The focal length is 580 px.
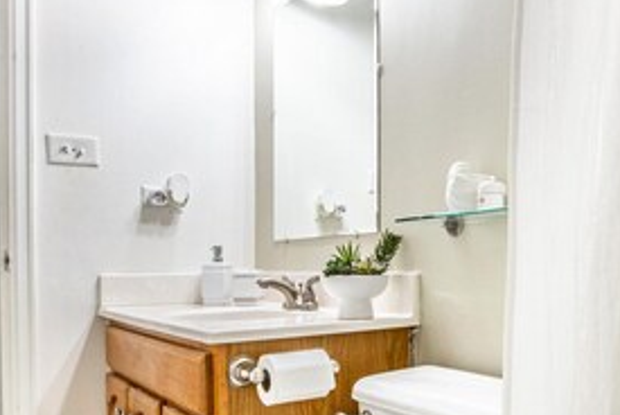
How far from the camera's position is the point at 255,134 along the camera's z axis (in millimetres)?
2301

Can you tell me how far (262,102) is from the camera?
7.40ft

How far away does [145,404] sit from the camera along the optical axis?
62.2 inches

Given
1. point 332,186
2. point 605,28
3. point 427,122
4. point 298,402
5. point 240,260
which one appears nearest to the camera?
point 605,28

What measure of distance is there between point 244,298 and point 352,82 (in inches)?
31.7

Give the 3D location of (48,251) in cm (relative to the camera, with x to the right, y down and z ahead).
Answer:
(-74, 15, 200)

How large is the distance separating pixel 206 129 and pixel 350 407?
50.7 inches

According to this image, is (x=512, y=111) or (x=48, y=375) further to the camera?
(x=48, y=375)

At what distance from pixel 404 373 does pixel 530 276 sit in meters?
0.64

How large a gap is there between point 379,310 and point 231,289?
69 centimetres

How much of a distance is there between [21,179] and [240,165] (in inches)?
25.8

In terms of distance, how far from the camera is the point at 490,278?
1.21m

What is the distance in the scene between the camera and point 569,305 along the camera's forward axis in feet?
1.84

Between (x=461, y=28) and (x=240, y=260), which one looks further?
(x=240, y=260)

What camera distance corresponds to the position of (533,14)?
620 mm

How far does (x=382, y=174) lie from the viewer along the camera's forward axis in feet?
5.28

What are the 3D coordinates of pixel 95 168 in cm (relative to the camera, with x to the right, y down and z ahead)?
(-63, -11, 208)

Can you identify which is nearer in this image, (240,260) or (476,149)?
(476,149)

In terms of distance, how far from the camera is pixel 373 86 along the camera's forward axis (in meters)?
1.67

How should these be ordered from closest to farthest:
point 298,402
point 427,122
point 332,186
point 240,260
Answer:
point 298,402 < point 427,122 < point 332,186 < point 240,260

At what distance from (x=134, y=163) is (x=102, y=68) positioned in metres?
0.30

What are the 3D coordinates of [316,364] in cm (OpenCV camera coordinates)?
(2, 30, 112)

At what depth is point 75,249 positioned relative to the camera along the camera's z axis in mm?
2030
